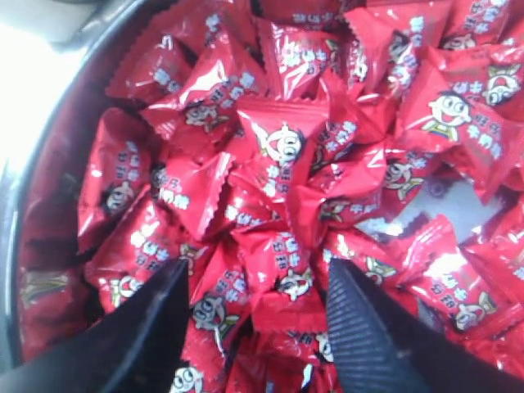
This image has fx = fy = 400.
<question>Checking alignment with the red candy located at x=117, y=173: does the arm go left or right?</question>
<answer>left</answer>
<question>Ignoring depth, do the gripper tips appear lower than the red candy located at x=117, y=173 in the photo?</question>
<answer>yes</answer>
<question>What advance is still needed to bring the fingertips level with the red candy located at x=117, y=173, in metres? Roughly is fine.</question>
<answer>0.02 metres</answer>
